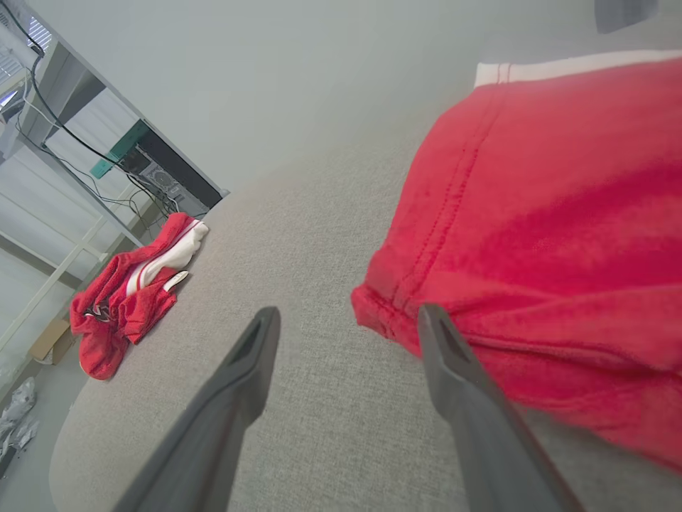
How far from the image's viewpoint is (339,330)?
20.4 centimetres

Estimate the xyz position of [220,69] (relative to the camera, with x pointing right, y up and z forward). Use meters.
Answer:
(-0.241, 0.374, 0.692)

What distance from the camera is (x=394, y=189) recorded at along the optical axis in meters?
0.274

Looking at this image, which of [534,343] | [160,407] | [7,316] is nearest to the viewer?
[534,343]

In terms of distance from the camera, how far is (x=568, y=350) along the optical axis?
9.3 cm

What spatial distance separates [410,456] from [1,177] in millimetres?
2282

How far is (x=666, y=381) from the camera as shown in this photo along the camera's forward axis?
0.085m

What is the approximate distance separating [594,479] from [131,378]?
14.88 inches

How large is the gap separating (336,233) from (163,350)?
0.207m

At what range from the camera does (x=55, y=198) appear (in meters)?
1.812

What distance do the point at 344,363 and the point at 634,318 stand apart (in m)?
0.130

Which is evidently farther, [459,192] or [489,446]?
[459,192]

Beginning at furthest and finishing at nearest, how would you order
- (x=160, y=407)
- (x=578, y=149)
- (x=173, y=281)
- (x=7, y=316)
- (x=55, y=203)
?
(x=55, y=203), (x=7, y=316), (x=173, y=281), (x=160, y=407), (x=578, y=149)

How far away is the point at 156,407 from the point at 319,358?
0.571ft

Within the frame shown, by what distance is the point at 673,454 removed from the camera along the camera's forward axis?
8.2 cm

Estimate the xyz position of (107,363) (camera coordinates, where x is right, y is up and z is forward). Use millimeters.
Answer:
(-255, -117, 378)

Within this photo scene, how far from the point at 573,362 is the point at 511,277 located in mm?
29

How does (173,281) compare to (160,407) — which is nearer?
(160,407)

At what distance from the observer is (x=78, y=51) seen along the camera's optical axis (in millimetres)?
754

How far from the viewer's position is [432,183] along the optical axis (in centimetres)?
14.3

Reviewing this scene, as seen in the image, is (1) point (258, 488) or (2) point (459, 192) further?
(1) point (258, 488)

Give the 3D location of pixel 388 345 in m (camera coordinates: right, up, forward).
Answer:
(0.024, -0.045, 0.177)

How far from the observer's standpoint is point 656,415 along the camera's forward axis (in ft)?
0.278
